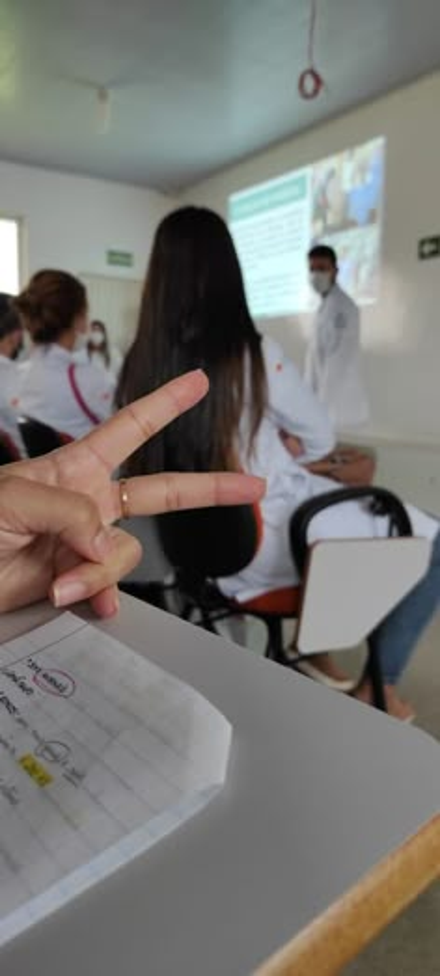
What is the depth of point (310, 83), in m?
3.488
